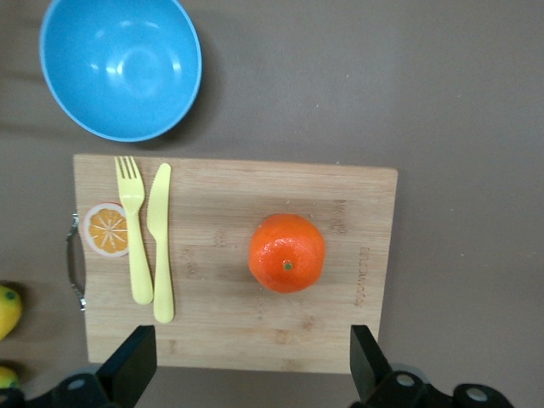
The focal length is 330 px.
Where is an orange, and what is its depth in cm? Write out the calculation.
Pixel: (288, 252)
Endpoints: (282, 292), (292, 214)
Apparent size = √((292 − 282)² + (292 − 214)²) = 79 px
Actual size ≈ 7.5 cm
Distance = focal length × actual size ÷ apparent size = 330 × 7.5 ÷ 79 = 31.3 cm
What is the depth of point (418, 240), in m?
0.364
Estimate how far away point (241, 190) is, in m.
0.338
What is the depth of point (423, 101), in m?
0.336
